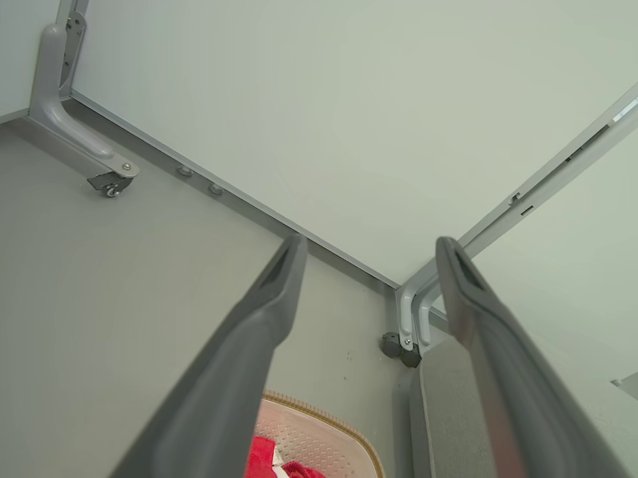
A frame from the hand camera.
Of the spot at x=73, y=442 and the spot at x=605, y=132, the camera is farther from the spot at x=605, y=132.
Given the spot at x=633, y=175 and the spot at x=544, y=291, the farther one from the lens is the spot at x=544, y=291.
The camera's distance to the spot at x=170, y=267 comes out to 676 mm.
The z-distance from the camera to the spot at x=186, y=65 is 660 mm.
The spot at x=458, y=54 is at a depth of 579 mm.
